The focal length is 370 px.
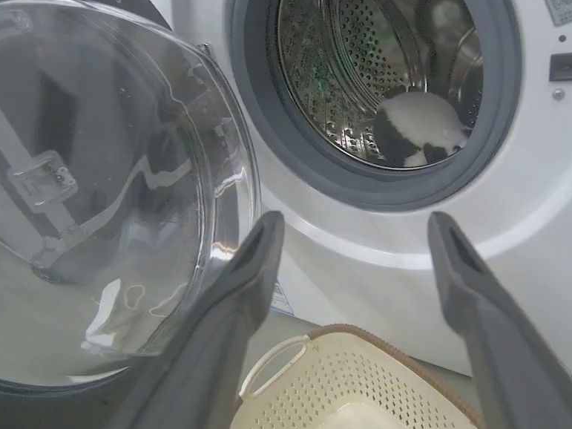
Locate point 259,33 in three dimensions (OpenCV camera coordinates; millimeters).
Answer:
(-33, -225, 452)

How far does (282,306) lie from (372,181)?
0.370 m

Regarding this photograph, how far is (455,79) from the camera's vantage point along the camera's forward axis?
2.105 ft

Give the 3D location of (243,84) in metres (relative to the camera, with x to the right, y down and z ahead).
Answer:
(-0.054, -0.168, 0.479)

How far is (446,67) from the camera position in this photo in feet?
2.139

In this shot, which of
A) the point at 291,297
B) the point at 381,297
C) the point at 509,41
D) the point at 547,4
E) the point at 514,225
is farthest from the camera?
the point at 291,297

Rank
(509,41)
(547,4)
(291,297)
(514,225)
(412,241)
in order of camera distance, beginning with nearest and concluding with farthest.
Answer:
(547,4) < (509,41) < (514,225) < (412,241) < (291,297)

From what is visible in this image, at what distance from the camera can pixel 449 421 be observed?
424 mm

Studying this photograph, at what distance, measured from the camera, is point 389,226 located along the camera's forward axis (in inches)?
18.36

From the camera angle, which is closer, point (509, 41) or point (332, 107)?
point (509, 41)

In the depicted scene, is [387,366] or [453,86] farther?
[453,86]

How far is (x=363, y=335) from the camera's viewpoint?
514 millimetres

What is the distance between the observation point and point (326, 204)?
0.521 metres

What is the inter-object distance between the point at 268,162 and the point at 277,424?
0.380 metres

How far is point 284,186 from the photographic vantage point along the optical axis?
55.2 centimetres

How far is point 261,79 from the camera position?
48.5cm

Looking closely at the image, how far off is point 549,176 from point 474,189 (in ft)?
0.244

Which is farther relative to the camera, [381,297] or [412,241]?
[381,297]

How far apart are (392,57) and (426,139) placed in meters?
0.211

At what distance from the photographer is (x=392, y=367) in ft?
1.608

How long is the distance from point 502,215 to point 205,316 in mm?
369

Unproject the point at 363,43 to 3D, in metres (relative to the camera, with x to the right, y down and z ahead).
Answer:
(0.142, -0.320, 0.652)

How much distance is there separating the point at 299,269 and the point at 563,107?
1.508ft
